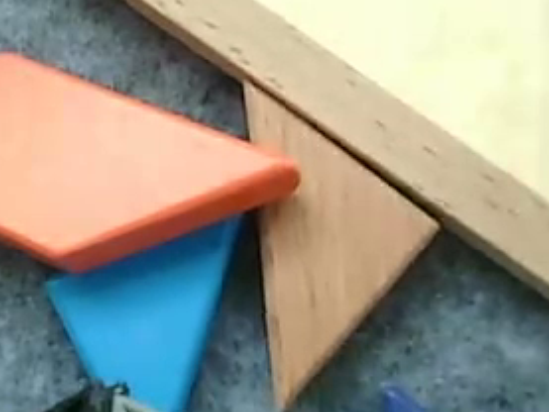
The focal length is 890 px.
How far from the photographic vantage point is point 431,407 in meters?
0.129

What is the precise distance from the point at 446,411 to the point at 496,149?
37 millimetres

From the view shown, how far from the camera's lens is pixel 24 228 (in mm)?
117

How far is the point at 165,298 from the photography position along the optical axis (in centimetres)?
12.3

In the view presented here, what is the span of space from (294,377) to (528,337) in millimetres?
34

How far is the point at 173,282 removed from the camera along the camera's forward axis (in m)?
0.123

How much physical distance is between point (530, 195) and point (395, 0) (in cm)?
3.4

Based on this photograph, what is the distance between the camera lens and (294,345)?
12.1cm

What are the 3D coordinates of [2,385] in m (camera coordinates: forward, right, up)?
(0.130, -0.041, -0.027)

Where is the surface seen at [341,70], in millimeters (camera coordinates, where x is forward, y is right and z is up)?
(127, 9, 18)

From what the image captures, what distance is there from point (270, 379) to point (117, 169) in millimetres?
38

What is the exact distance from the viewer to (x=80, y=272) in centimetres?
12.4

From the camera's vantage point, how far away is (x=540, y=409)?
12.8cm

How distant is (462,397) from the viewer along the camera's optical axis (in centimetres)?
12.9

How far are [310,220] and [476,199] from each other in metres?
0.022

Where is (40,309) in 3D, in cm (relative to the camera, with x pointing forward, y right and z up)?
(13.2, -3.5, -1.6)

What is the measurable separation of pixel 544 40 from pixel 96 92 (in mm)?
63

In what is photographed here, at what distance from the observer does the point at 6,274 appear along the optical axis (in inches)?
5.23
